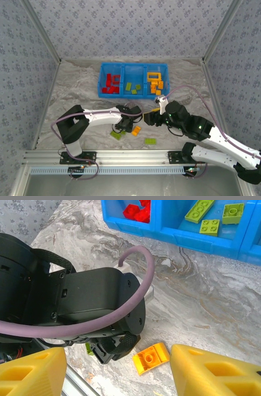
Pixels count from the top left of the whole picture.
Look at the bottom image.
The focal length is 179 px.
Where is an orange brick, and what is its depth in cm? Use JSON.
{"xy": [151, 357], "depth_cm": 29.3}
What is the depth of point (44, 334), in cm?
10.8
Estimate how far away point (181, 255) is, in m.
0.372
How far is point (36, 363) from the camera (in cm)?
7.1
